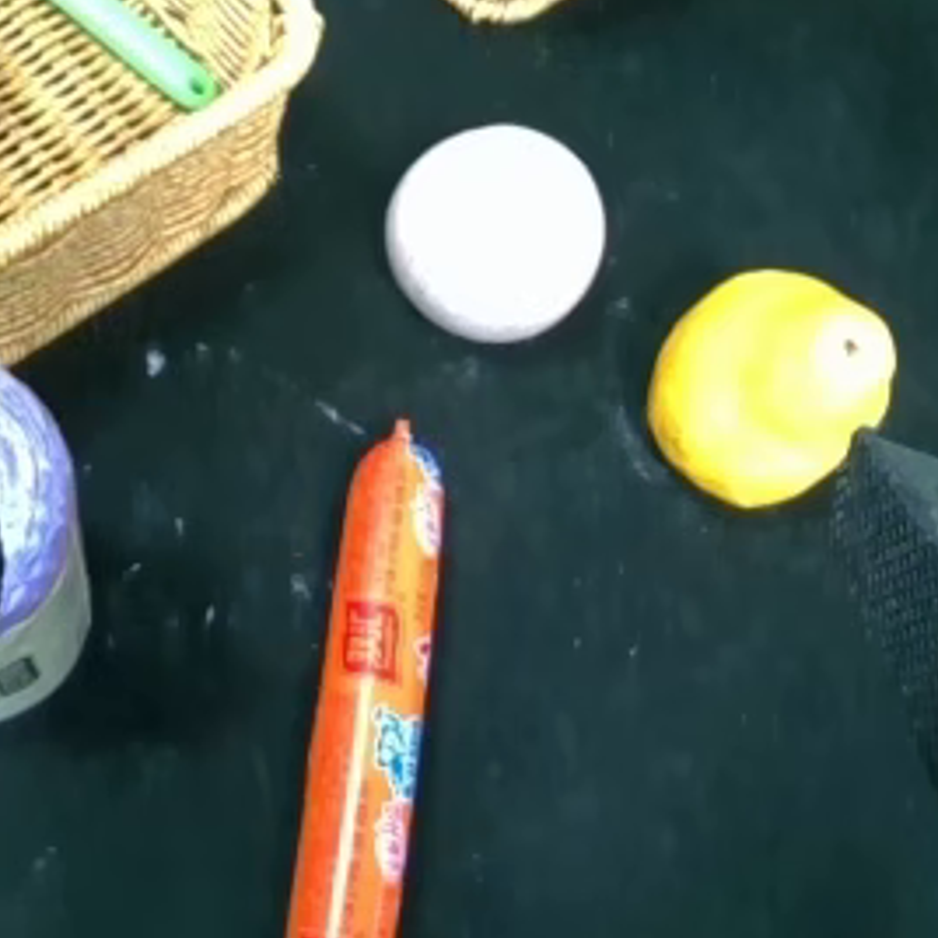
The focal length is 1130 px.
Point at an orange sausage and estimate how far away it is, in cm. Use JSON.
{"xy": [372, 743], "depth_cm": 30.1}
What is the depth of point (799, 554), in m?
0.38
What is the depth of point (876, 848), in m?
0.35
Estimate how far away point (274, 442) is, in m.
0.35
